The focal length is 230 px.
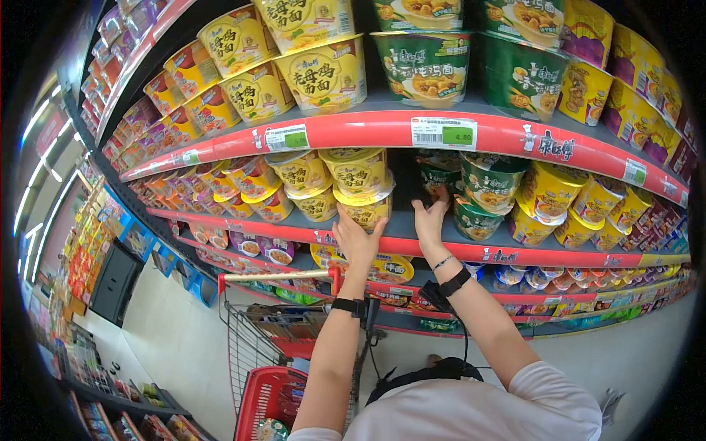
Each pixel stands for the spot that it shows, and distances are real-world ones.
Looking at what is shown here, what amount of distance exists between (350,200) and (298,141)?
0.571ft

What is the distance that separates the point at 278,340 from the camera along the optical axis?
77.2cm

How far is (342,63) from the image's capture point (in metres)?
0.234

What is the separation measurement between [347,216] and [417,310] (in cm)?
62.9

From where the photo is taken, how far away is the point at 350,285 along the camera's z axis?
1.381 feet

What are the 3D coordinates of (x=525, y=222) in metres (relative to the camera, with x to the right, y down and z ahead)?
(0.329, 0.004, 0.366)

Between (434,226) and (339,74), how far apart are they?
0.308 metres

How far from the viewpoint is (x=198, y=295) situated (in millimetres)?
1416

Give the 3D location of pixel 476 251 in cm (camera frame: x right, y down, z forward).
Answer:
(25.4, 6.8, 44.7)

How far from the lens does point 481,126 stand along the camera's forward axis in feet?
0.768

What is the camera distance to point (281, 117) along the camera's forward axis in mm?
336

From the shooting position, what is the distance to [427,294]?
1.341ft

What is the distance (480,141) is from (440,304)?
0.300 metres

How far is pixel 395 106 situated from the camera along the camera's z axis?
0.269 m

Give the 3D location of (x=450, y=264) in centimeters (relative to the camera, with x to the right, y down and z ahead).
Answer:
(15.8, 7.8, 37.5)

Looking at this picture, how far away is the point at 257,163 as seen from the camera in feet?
1.513
